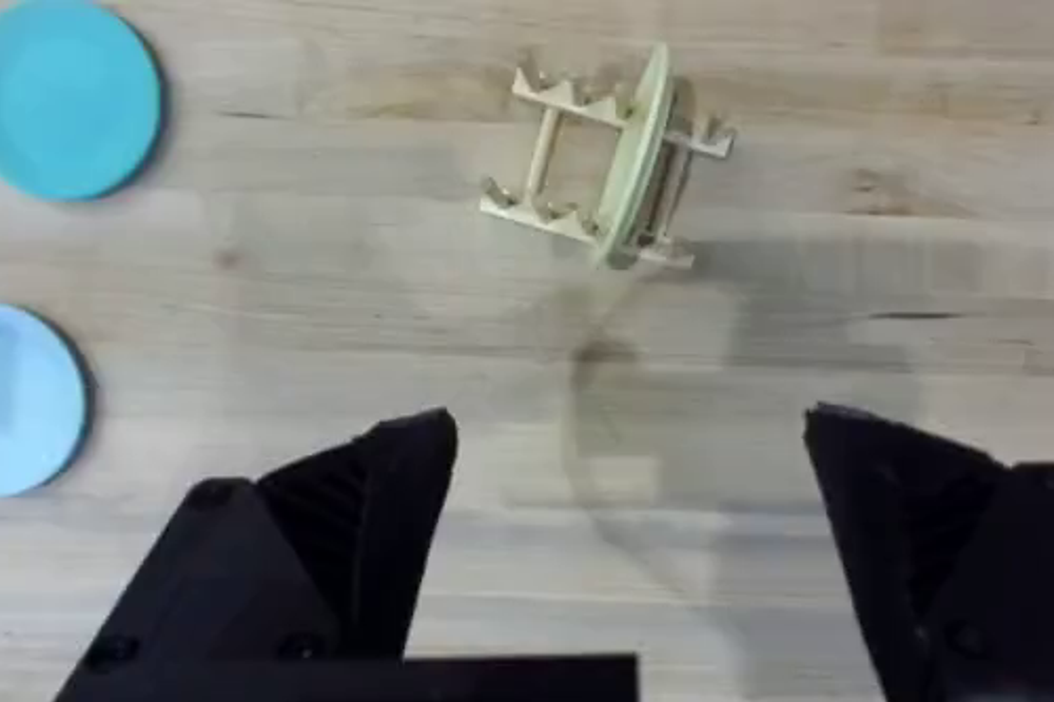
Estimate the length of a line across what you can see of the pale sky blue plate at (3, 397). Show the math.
Real size ≈ 11.0 cm
Edges: (16, 308), (16, 494)
Apparent size = 494 − 308 = 186 px
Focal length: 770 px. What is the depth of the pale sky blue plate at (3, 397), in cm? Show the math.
Distance = focal length × real size / apparent size = 770 × 11.0 / 186 = 45.5 cm
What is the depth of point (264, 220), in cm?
45.3
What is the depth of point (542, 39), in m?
0.446
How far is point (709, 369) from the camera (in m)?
0.457
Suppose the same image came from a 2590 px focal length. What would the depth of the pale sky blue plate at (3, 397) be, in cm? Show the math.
Distance = focal length × real size / apparent size = 2590 × 11.0 / 186 = 153.2 cm
